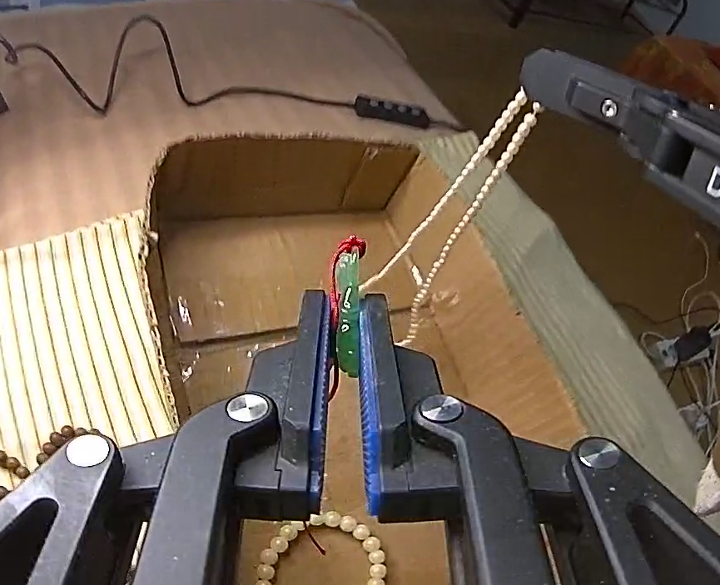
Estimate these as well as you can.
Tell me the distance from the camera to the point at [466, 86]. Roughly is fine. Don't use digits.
One thousand one hundred eighty-seven millimetres
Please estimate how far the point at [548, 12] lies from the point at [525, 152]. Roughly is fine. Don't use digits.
One thousand ninety-two millimetres
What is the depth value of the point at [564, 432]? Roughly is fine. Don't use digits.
Two hundred forty-one millimetres
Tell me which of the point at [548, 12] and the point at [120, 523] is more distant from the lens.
The point at [548, 12]
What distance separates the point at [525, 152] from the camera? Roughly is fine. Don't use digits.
One thousand one hundred nine millimetres
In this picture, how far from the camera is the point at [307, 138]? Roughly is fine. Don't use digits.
Two hundred seventy-one millimetres
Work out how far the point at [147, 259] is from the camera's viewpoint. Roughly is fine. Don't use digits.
Two hundred one millimetres
